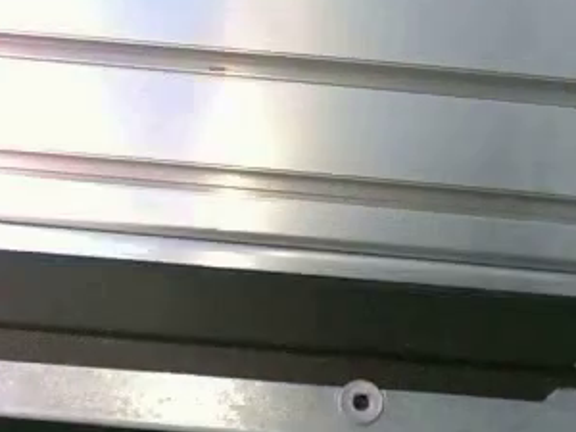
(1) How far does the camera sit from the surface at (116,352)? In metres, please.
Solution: The surface at (116,352) sits about 0.087m away.
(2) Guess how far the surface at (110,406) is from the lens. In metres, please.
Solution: Somewhere near 0.086m.
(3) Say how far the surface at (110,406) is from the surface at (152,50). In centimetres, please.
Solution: Somewhere around 20.6cm.
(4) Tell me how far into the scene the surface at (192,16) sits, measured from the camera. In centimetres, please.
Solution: The depth is 27.5cm.
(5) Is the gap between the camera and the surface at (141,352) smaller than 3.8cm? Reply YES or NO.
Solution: NO
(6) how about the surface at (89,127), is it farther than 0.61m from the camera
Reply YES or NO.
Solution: NO
